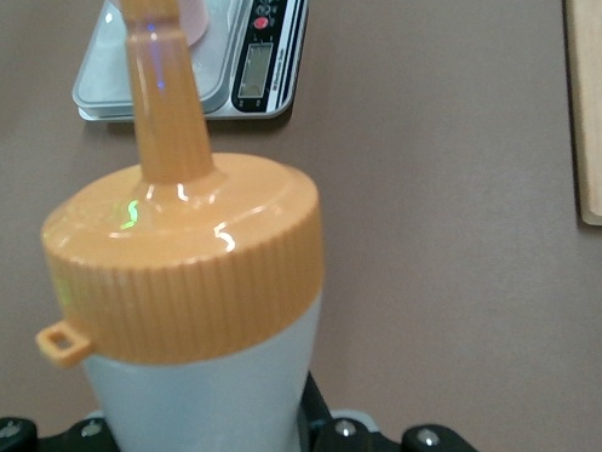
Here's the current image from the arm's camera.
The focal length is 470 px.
Query: What's the depth of the spot at pixel (x=471, y=310) in this frame? (Unit: cm) A rough figure will do. Format: JSON
Result: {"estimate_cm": 30}
Query: Out of the spot at pixel (x=113, y=229) and the spot at pixel (x=280, y=120), which is closer in? Format: JSON
Result: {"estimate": "spot at pixel (x=113, y=229)"}
Query: farther from camera: the spot at pixel (x=510, y=353) or the spot at pixel (x=212, y=207)? Format: JSON
Result: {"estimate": "spot at pixel (x=510, y=353)"}
Query: Estimate the distance from the camera to the spot at pixel (x=517, y=56). (Unit: cm) A rough figure will do. Format: JSON
Result: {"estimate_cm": 36}
Query: Guess how far the spot at pixel (x=509, y=304) is from the lens. (Unit: cm) A rough figure will do. Format: JSON
Result: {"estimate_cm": 30}
